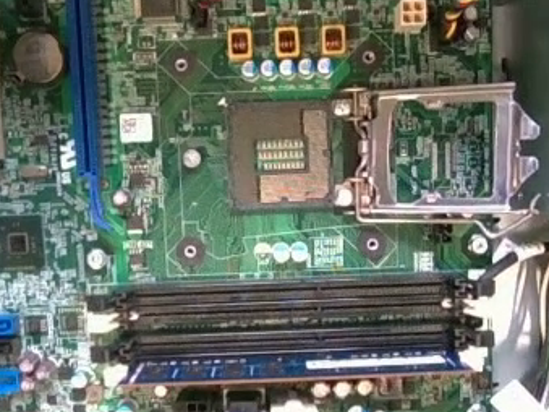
Checking: how far is the processor socket near (x=285, y=161) from my camera right now in centimetres? Just the number.
Answer: 26.4
What's the depth of the ram near (x=293, y=367) in this frame in centimetres? Just the number.
Answer: 24.9
what is distance of the spot at pixel (x=167, y=124) to the camera
(in centimetres) Just the number.
Answer: 26.4
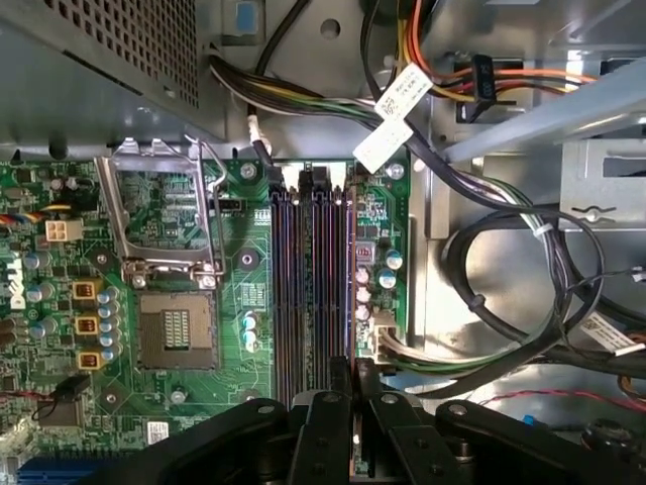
Checking: how far is the CPU socket near (x=177, y=329) from my camera right now in centimetres? Just the number.
Answer: 20.7
What's the depth of the spot at pixel (x=279, y=166) in this frame in centimetres? Just the number.
Answer: 18.1
what is distance of the spot at pixel (x=56, y=400) to the camera
(in centimetres) Just the number.
Answer: 19.8
